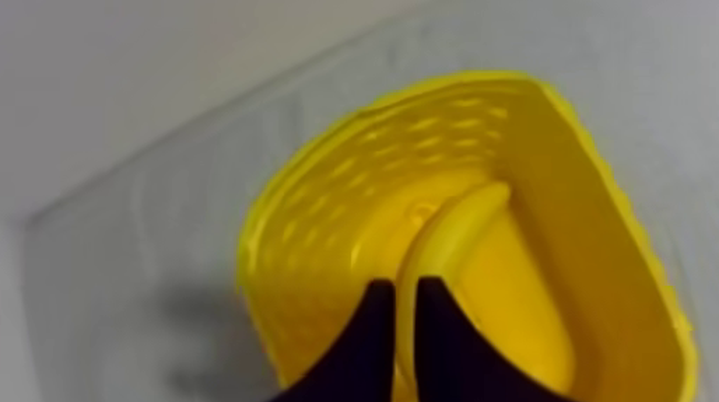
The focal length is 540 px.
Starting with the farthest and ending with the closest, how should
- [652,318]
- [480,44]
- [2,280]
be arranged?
[2,280], [480,44], [652,318]

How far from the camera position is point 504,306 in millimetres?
338

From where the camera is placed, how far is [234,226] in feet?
1.359

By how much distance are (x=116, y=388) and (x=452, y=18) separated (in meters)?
0.417

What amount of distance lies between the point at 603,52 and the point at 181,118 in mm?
350

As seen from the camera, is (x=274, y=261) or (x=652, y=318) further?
(x=274, y=261)

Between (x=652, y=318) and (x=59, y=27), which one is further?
(x=59, y=27)

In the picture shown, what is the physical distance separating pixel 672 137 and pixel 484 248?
162 mm

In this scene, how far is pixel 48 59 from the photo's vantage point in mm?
341

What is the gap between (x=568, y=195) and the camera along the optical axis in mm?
275

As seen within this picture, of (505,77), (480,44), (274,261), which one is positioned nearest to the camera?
(505,77)

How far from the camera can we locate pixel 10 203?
0.457m

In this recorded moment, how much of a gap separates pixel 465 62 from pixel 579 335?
219mm

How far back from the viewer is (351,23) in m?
0.415

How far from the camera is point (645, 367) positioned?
243 mm

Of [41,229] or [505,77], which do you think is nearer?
[505,77]

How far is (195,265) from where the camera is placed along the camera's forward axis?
1.365 ft

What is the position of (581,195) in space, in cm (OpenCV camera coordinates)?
(11.4, -0.3, 26.2)

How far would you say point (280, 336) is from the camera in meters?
0.277

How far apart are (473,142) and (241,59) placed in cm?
20.1

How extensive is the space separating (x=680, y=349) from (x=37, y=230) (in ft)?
1.830

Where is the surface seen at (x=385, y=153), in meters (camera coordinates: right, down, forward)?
(0.015, -0.028, 0.315)

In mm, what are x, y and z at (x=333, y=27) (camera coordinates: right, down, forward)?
(-21, -137, 413)
